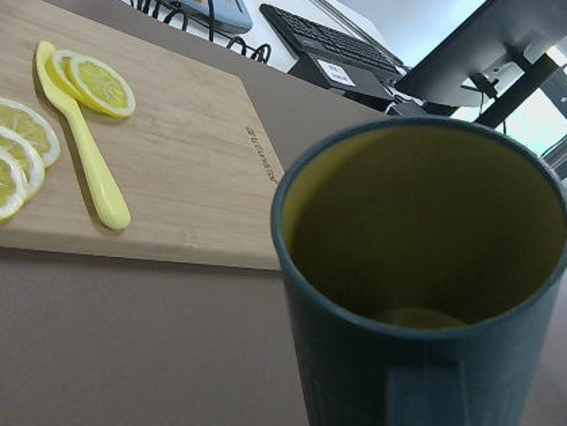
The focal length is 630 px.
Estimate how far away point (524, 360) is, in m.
0.153
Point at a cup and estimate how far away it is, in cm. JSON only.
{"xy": [423, 230], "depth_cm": 21.1}
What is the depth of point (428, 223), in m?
0.209
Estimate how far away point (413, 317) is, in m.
0.228
